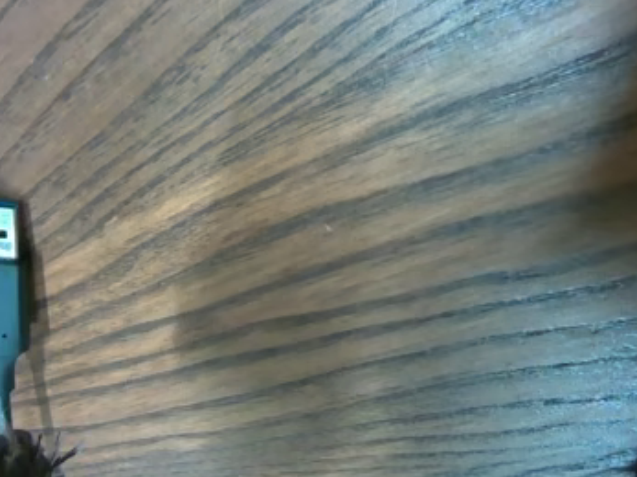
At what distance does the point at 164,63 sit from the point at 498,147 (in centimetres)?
5.8

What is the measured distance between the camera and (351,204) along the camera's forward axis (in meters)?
0.100

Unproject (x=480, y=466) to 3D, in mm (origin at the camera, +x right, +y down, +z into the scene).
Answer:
(31, 44, 111)

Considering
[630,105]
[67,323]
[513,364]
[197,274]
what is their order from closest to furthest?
[630,105] < [513,364] < [197,274] < [67,323]

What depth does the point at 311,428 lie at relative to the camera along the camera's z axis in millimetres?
126

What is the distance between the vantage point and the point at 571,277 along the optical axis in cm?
8.9

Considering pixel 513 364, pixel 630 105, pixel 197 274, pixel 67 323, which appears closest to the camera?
pixel 630 105

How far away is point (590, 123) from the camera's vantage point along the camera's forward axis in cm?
7.9

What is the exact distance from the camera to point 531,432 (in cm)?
10.3

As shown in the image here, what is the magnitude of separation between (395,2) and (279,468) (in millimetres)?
103

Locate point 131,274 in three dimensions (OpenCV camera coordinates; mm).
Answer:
(-40, 8, 130)

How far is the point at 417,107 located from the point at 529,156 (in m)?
0.018

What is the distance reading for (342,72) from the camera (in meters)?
0.091

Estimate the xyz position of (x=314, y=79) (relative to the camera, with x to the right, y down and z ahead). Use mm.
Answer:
(0, -25, 94)

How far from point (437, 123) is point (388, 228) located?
20mm

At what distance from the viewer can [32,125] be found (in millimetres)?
124

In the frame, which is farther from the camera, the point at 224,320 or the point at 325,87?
the point at 224,320

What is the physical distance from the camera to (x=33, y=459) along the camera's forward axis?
0.092 metres

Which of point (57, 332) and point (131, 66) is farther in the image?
point (57, 332)

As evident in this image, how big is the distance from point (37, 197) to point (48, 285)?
23 millimetres

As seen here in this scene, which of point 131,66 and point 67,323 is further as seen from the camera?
point 67,323

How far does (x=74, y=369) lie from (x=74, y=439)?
0.027m

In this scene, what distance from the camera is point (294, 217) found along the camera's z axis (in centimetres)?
10.6
